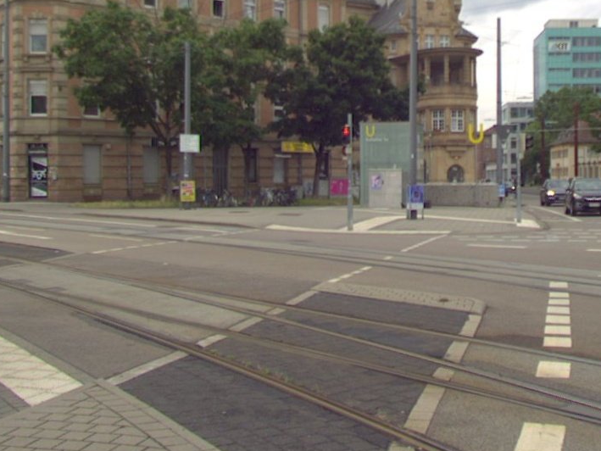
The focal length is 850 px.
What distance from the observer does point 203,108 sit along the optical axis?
5028cm

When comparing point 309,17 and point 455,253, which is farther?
point 309,17

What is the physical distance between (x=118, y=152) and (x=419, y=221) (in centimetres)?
2764

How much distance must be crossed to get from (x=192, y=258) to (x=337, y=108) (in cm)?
3636

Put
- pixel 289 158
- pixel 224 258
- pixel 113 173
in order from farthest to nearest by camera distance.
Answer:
pixel 289 158 → pixel 113 173 → pixel 224 258

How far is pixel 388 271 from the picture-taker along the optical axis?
13.5 meters

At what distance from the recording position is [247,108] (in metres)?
59.0

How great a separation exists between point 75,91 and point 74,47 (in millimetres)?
2185

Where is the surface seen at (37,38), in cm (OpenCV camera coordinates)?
(-1551, -1081, 5053)

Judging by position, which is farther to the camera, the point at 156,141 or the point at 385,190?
the point at 156,141

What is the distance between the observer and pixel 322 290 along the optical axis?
36.0 ft

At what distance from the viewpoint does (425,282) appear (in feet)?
39.4

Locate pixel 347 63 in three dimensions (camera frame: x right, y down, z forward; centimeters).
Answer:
(280, -942, 4993)

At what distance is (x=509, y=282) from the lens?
1201 centimetres

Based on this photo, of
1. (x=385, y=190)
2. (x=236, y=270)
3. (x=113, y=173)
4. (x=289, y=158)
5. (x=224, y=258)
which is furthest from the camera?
(x=289, y=158)

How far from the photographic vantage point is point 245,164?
5075 centimetres

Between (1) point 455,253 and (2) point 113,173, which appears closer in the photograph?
(1) point 455,253

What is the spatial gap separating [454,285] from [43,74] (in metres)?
42.9

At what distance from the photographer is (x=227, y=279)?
40.6ft

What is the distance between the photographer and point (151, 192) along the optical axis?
54.5 meters

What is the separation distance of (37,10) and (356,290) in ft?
145

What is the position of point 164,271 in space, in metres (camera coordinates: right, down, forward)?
(-2.13, 0.69, 13.61)

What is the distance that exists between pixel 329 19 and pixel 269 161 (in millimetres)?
11963
